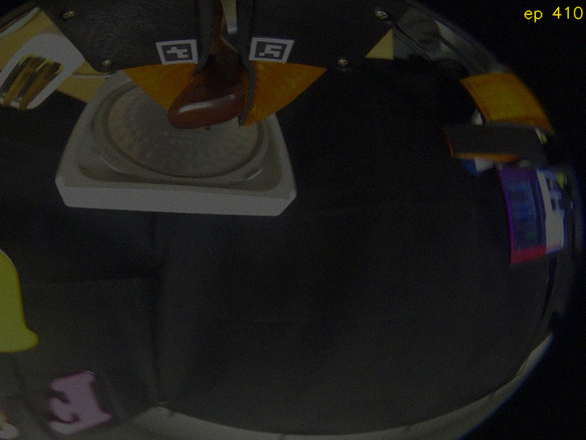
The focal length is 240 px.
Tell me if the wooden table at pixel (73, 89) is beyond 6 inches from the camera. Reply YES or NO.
YES

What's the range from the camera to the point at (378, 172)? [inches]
31.3

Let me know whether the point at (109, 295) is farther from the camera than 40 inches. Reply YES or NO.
NO

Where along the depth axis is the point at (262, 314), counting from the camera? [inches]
30.5

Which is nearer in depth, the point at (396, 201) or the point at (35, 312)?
point at (35, 312)

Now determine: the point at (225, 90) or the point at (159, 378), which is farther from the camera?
point at (159, 378)

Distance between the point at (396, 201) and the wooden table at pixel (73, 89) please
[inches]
39.2

